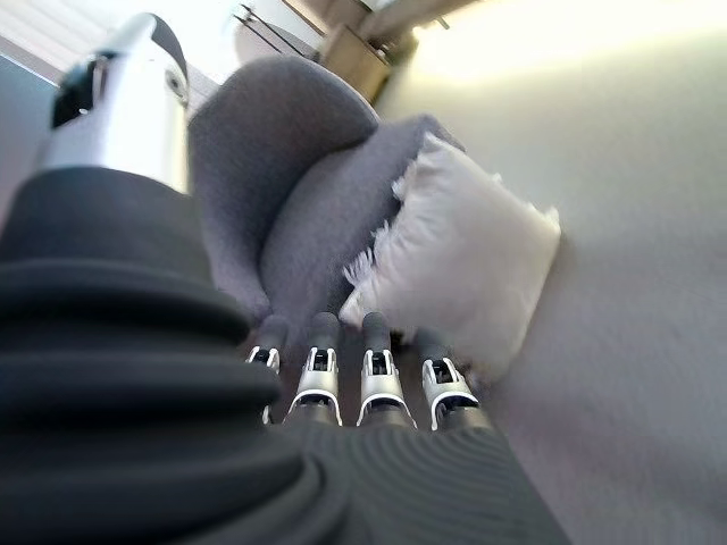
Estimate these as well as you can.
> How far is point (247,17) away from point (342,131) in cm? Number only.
154.3
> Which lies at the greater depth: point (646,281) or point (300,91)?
point (300,91)
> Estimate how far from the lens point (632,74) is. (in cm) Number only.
88.1
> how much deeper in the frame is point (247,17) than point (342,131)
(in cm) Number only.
106.6
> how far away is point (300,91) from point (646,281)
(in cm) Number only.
86.1
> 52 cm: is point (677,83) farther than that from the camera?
Yes.
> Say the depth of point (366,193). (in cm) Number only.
79.9
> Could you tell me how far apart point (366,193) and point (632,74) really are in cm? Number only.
71.7
